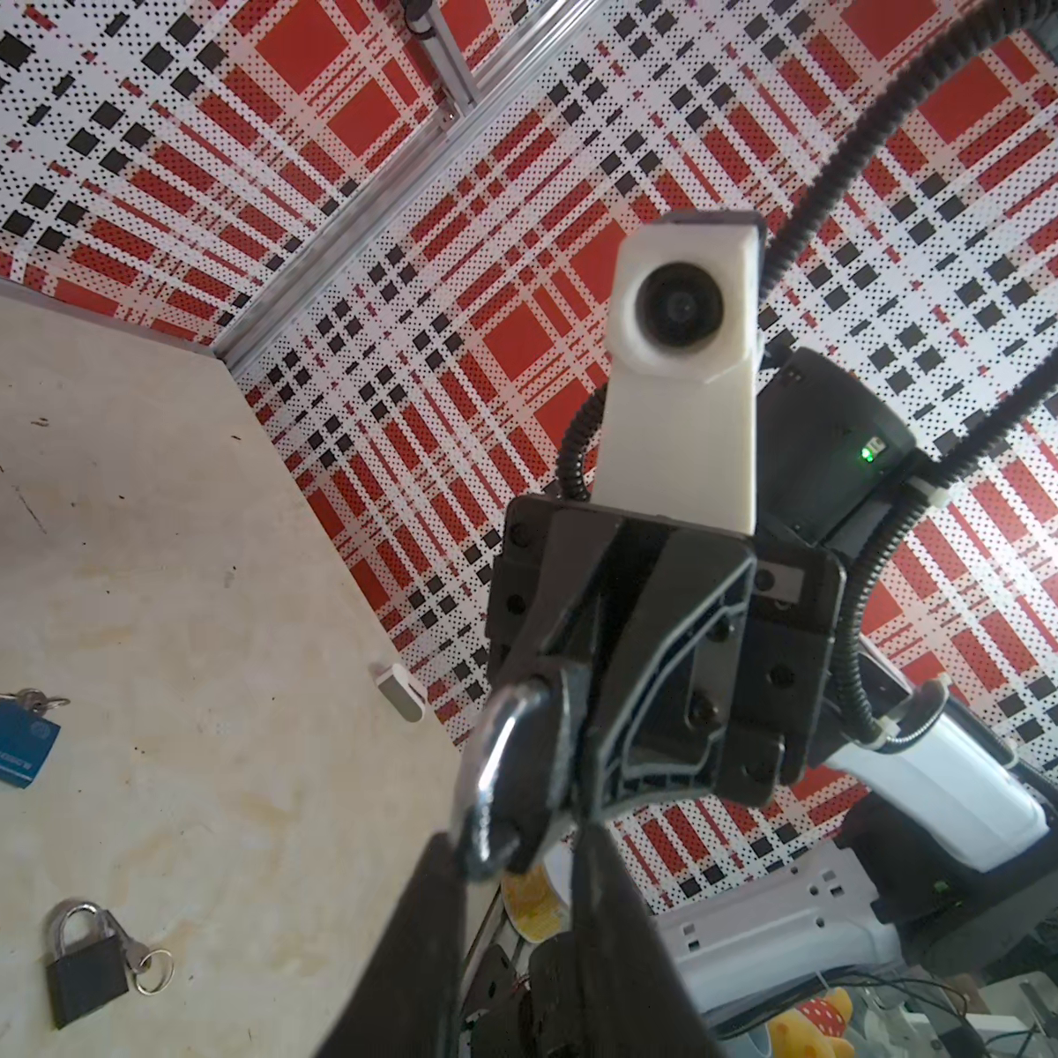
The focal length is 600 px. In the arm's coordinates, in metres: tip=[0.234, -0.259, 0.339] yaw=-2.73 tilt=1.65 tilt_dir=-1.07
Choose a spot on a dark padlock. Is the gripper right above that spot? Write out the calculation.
Dark padlock: at (90, 972)
Spot straight below the gripper: (513, 868)
Gap right in the picture ~ 0.033 m (measured parallel to the ground, though from here the point appears left of the landing spot)
Gap up in the picture ~ 0.147 m (measured parallel to the ground, though from here the point appears below the landing spot)
Picture right, in the arm's axes = (cos(yaw), sin(yaw)) = (cos(-2.73), sin(-2.73)) = (-0.916, -0.400)
Picture up, in the arm's axes = (-sin(yaw), cos(yaw)) = (0.400, -0.916)
Move = gap right * picture right + gap up * picture up = 0.033 * (-0.916, -0.400) + 0.147 * (0.400, -0.916) = (0.029, -0.148) m
Target = tip + move = (0.234, -0.259) + (0.029, -0.148) = (0.263, -0.407) m
Length of the move = sqrt(0.029**2 + (-0.148)**2) = 0.151 m
Lined up (within 0.02 m)? 0.151 >= 0.02, so no
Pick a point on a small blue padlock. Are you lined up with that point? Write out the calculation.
Small blue padlock: at (8, 751)
Spot straight below the gripper: (513, 868)
Gap right in the picture ~ -0.072 m
Gap up in the picture ~ 0.203 m
Picture right, in the arm's axes = (cos(yaw), sin(yaw)) = (cos(-2.73), sin(-2.73)) = (-0.916, -0.400)
Picture up, in the arm's axes = (-sin(yaw), cos(yaw)) = (0.400, -0.916)
Move = gap right * picture right + gap up * picture up = -0.072 * (-0.916, -0.400) + 0.203 * (0.400, -0.916) = (0.147, -0.157) m
Target = tip + move = (0.234, -0.259) + (0.147, -0.157) = (0.381, -0.416) m
Length of the move = sqrt(0.147**2 + (-0.157)**2) = 0.215 m
Lined up (within 0.02 m)? 0.215 >= 0.02, so no
